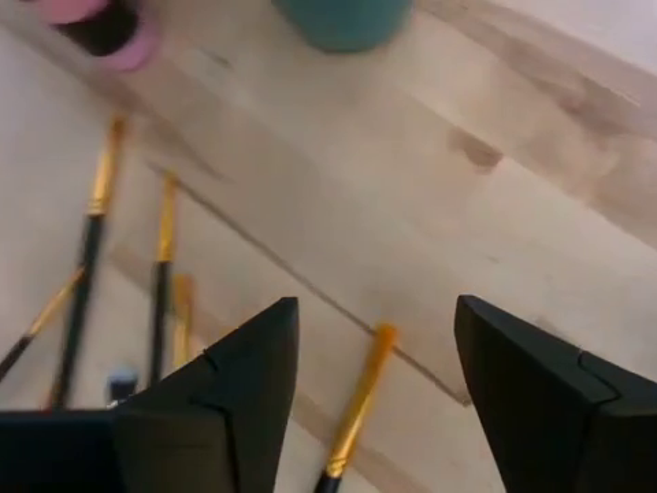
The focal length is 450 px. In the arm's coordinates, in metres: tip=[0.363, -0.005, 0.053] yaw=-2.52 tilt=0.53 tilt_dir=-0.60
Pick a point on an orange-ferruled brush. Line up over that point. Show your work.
Orange-ferruled brush: pixel (359, 403)
Going straight down, the gripper lands at: (404, 312)
Error right in the picture: about -0.017 m
Error up in the picture: about -0.034 m
Picture right, in the arm's axes = (cos(yaw), sin(yaw)) = (cos(-2.52), sin(-2.52)) = (-0.813, -0.582)
Picture up, in the arm's axes = (-sin(yaw), cos(yaw)) = (0.582, -0.813)
Move = error right * picture right + error up * picture up = -0.017 * (-0.813, -0.582) + (-0.034) * (0.582, -0.813) = (-0.006, 0.038) m
Goal = tip + move = (0.363, -0.005) + (-0.006, 0.038) = (0.357, 0.033) m
Length of the move = sqrt((-0.006)^2 + 0.038^2) = 0.038 m
Lined up already (within 0.02 m)? 0.038 >= 0.02, so no
